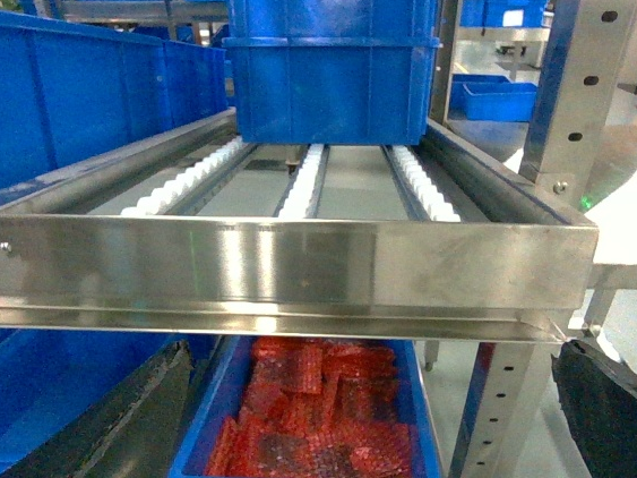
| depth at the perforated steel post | 0.39 m |
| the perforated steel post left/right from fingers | 0.19 m to the right |
